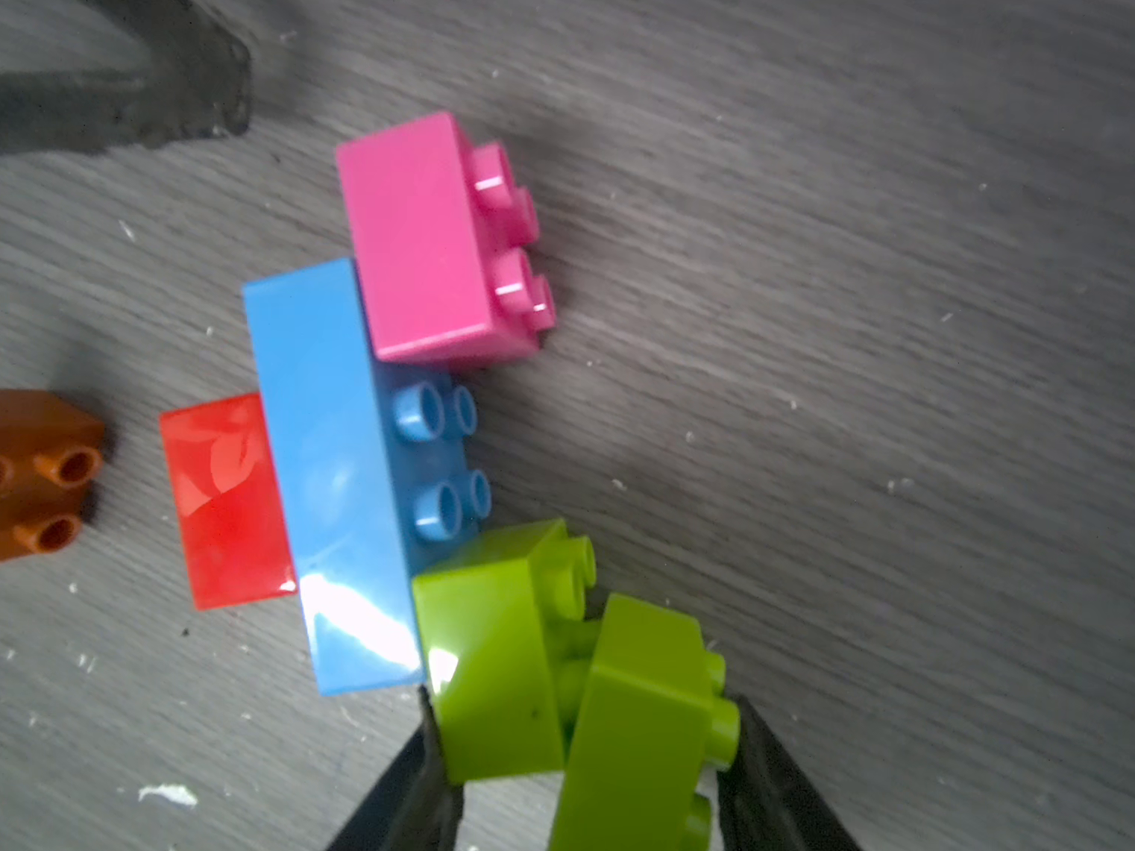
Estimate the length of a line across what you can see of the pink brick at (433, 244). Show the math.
Real size ≈ 3.0 cm
Opposite edges: (356, 260), (538, 224)
Size in pixels = √((538 − 356)² + (260 − 224)²) = 186 px
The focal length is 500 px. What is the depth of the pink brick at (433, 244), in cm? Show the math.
Depth = focal length × real size / size in pixels = 500 × 3.0 / 186 = 8.1 cm
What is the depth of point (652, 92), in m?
0.10
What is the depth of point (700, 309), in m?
0.10
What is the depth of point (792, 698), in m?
0.10
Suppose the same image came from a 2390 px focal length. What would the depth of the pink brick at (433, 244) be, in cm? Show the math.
Depth = focal length × real size / size in pixels = 2390 × 3.0 / 186 = 38.5 cm
